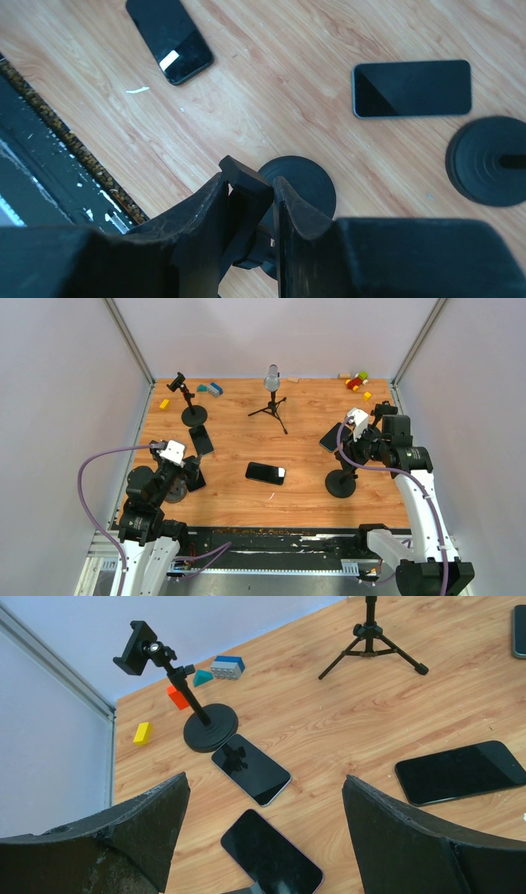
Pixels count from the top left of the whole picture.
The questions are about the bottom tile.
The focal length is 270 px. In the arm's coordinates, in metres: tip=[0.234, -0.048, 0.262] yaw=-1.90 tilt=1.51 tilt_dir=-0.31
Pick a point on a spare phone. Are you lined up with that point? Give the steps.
Spare phone: pixel (272, 853)
Going straight down, the gripper lands at: (318, 868)
Gap right in the image ≈ -0.060 m
Gap up in the image ≈ 0.022 m
Image right, in the arm's axes = (cos(yaw), sin(yaw)) = (cos(-1.90), sin(-1.90)) = (-0.323, -0.946)
Image up, in the arm's axes = (-sin(yaw), cos(yaw)) = (0.946, -0.323)
Move = gap right × image right + gap up × image up = -0.060 × (-0.323, -0.946) + 0.022 × (0.946, -0.323) = (0.040, 0.050) m
Goal = tip + move = (0.234, -0.048) + (0.040, 0.050) = (0.274, 0.002) m
Length of the move = √(0.040² + 0.050²) = 0.064 m
Lined up (within 0.02 m)? 0.064 ≥ 0.02, so no
